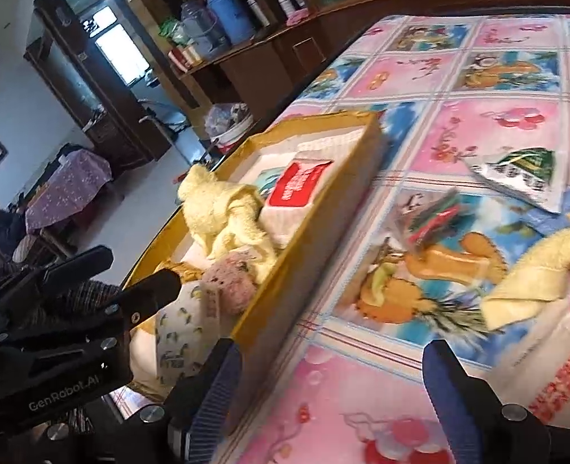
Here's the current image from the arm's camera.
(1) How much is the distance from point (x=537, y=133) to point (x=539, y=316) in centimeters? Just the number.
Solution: 18.0
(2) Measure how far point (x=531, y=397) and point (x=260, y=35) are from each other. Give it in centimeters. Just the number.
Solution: 173.0
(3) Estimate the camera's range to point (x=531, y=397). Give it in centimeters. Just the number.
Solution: 11.9
